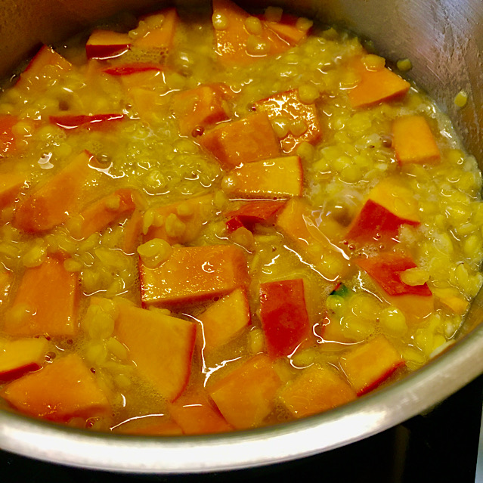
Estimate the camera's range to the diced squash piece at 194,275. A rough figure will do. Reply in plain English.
Seen from the camera, the diced squash piece at 194,275 lies at a depth of 0.28 meters.

